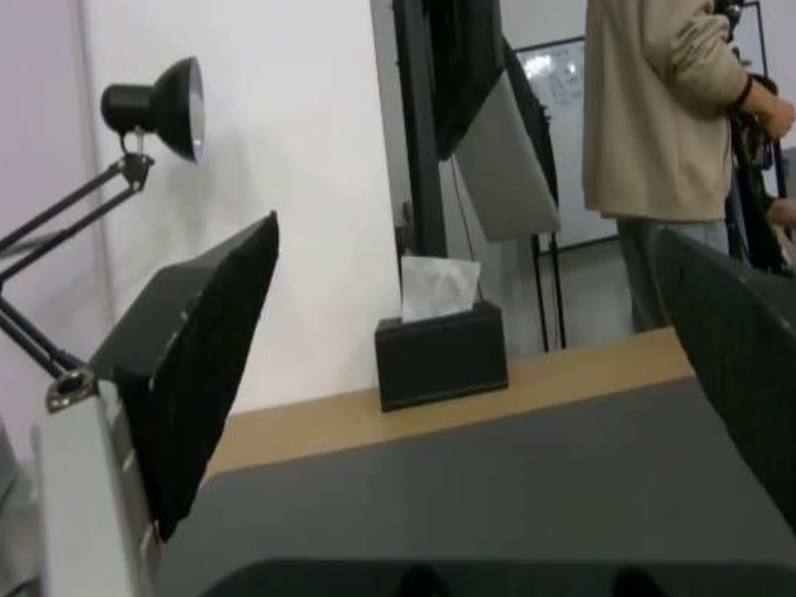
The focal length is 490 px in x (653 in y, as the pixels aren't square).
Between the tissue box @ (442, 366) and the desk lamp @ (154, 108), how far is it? 52.0 centimeters
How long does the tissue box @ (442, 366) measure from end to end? 19.7 centimeters
